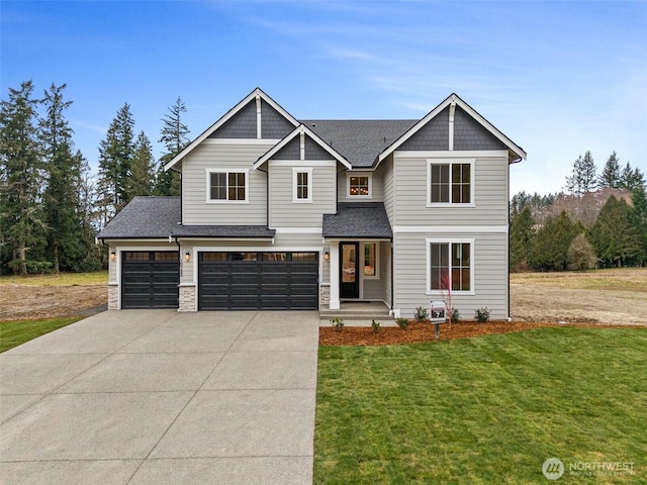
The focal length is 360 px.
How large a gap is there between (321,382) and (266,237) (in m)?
7.28

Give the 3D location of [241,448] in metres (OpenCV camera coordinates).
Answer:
(-1.04, 2.59, 4.49)

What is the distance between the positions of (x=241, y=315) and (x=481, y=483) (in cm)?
1007

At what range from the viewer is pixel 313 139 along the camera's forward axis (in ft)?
43.4

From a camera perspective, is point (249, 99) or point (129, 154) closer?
point (249, 99)

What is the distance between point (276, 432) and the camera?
483 centimetres

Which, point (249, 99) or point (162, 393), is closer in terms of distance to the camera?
point (162, 393)

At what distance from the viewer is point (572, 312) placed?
13.9 m

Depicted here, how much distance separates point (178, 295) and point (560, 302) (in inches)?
670

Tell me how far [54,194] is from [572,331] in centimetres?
4212

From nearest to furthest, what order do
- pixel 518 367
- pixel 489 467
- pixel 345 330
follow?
1. pixel 489 467
2. pixel 518 367
3. pixel 345 330

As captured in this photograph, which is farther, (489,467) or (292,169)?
(292,169)

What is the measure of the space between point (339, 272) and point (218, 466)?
32.8ft

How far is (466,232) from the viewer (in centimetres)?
1218

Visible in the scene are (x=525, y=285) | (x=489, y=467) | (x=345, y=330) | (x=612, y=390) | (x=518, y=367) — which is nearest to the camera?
(x=489, y=467)

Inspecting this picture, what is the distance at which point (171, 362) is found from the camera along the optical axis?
7887 mm

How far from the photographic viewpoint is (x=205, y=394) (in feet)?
20.2

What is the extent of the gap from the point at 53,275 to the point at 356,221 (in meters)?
32.9

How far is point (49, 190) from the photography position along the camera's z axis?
34562 mm

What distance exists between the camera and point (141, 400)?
235 inches

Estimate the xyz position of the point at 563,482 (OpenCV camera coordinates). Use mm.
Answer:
(2531, 2531, 3762)

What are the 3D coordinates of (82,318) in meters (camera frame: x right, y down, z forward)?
(-8.44, 2.67, 12.48)

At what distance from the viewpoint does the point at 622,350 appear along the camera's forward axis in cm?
837
